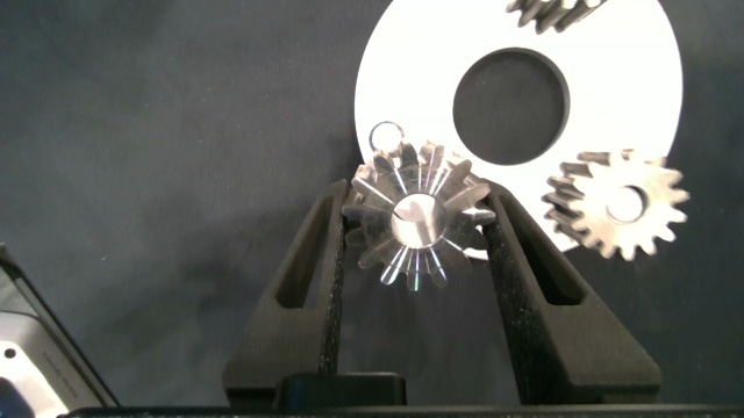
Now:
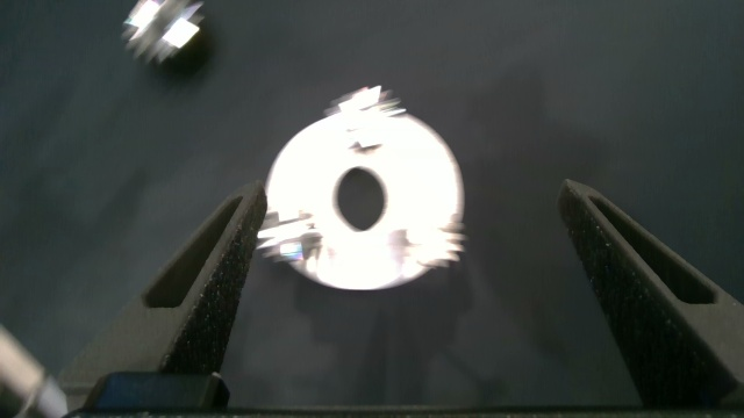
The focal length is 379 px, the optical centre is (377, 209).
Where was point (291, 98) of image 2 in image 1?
out of view
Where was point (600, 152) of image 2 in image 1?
out of view
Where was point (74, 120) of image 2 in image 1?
out of view
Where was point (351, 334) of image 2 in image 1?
[414, 306]
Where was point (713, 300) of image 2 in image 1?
on the gripper
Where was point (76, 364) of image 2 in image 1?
on the gripper
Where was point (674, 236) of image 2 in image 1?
out of view
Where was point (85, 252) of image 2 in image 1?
[58, 86]
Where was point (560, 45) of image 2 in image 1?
out of view
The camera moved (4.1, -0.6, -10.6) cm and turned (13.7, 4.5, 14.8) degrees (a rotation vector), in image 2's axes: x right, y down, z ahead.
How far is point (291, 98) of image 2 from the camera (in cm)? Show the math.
Match in image 1: out of view, so can't triangulate
Depth ~ 29.5 cm
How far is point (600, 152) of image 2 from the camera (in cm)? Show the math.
Match in image 1: out of view, so can't triangulate
Depth ~ 28.8 cm
